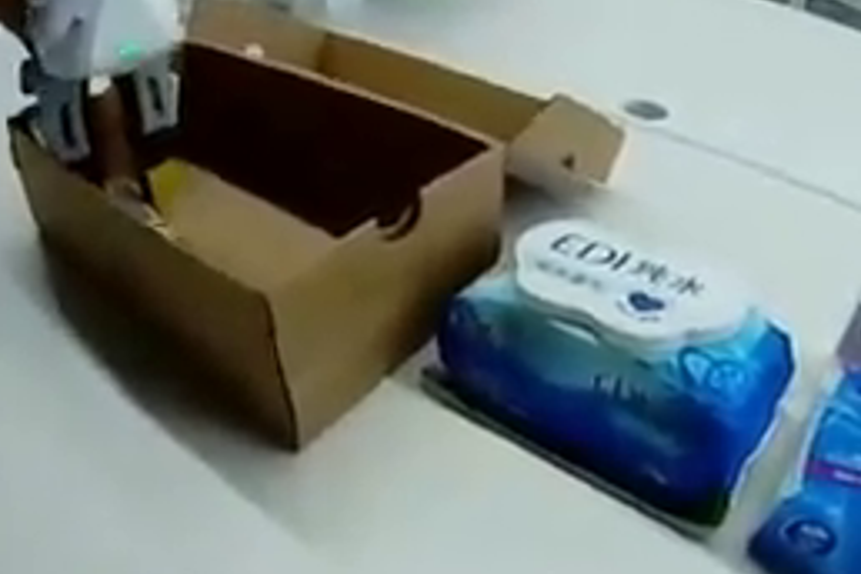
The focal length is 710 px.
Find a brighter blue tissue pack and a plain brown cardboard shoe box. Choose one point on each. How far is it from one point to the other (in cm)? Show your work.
Brighter blue tissue pack: pixel (625, 358), depth ≈ 27.7 cm
Plain brown cardboard shoe box: pixel (335, 178), depth ≈ 41.9 cm
Gap across the image ≈ 18.1 cm
Depth gap = 41.9 - 27.7 = 14.2 cm
Straight-line distance = sqrt(gap across the image^2 + depth gap^2) = sqrt(18.1^2 + 14.2^2) = 23.0 cm
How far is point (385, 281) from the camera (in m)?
0.300
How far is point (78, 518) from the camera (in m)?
0.253
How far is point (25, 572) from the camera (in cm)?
22.7
